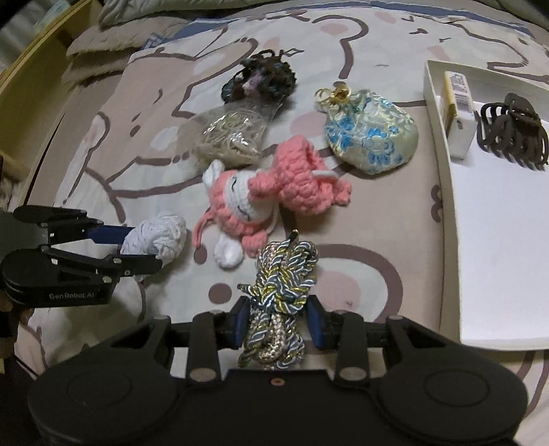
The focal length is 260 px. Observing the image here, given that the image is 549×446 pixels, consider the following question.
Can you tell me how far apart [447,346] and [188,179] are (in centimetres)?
28.1

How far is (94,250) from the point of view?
0.286m

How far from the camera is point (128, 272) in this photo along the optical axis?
0.577 feet

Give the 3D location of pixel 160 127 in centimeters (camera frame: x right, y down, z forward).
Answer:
(-18.0, -16.8, 33.2)

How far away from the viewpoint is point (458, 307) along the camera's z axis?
117mm

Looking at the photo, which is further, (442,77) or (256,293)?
(442,77)

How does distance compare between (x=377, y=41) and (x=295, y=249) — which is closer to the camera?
(x=295, y=249)

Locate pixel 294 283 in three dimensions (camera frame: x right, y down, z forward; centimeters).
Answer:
(0.8, 2.4, 13.7)

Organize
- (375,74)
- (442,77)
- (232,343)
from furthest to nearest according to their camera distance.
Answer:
(375,74) > (442,77) > (232,343)

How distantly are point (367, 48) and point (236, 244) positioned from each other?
1.046 ft

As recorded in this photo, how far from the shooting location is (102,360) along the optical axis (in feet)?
0.171

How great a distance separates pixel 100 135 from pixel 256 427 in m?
0.545

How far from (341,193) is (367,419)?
0.182 m

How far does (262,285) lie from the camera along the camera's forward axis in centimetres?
13.5

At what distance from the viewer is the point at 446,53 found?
23.5 centimetres

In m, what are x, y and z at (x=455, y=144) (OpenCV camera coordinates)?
(0.158, -0.085, 0.178)

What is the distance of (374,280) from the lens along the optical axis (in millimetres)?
184

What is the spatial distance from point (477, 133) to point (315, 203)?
0.198m

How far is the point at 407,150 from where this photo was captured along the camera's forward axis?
198mm

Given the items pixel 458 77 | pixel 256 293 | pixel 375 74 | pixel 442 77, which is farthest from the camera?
pixel 375 74

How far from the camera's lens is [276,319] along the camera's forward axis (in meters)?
0.128

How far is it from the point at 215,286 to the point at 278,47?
1.169 feet

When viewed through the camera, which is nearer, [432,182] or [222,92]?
[432,182]
